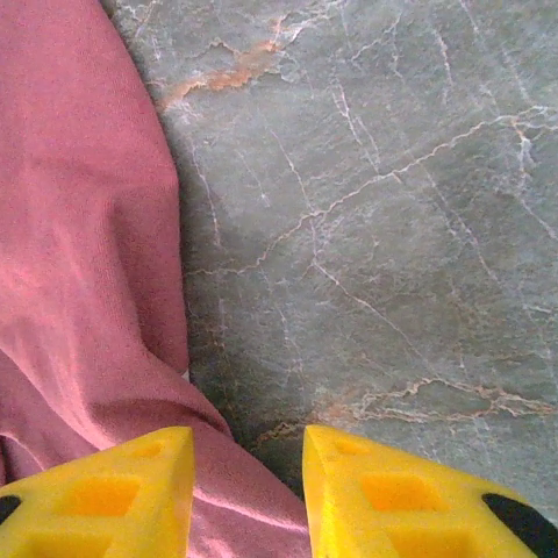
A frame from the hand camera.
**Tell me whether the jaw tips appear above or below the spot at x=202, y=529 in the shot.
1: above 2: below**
1

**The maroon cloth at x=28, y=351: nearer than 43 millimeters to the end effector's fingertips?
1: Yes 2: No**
2

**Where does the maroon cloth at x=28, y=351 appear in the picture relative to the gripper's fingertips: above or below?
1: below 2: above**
2

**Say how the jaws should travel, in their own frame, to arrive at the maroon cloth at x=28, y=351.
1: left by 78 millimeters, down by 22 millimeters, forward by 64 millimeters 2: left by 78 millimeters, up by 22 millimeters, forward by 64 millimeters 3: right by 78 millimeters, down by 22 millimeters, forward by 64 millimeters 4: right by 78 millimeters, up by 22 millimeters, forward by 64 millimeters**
1

